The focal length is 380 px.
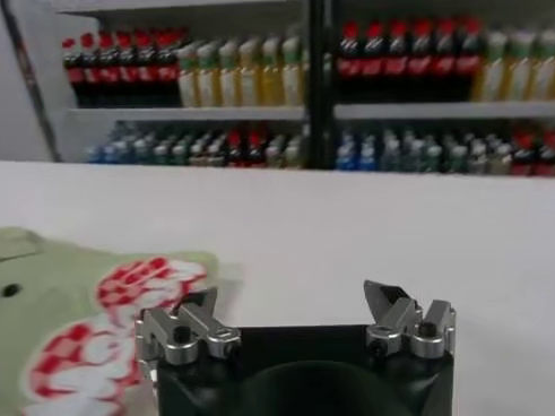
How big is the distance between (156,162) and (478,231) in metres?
1.297

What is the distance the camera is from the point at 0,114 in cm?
224.5

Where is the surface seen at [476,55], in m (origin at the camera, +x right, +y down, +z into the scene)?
(0.614, -0.468, 1.143)

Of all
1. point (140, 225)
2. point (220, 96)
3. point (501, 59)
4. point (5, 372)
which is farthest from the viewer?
point (220, 96)

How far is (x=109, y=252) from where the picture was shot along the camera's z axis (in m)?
0.417

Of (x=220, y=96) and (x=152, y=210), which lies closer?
(x=152, y=210)

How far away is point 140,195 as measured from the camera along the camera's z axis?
1.829ft

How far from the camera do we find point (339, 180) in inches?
22.11

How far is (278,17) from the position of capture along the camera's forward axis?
1453mm

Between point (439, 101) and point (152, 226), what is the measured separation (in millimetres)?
1066

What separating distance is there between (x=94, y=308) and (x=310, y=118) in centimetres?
99.0

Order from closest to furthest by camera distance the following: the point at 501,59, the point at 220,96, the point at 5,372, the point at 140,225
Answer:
the point at 5,372 < the point at 140,225 < the point at 501,59 < the point at 220,96

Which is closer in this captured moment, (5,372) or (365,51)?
(5,372)

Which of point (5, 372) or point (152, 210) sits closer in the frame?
point (5, 372)

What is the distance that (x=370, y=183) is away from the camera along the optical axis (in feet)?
1.786

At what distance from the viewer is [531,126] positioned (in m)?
1.312

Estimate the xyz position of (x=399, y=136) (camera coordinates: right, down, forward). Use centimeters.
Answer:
(45.5, -26.7, 139.1)

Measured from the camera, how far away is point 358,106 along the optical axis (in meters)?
1.234

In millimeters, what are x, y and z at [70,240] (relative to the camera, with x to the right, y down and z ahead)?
(-252, 39, 458)

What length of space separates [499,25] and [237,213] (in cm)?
139.5

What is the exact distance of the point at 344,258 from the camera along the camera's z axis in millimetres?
395

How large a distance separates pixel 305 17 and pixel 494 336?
1.021 meters

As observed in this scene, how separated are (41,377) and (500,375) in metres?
0.335
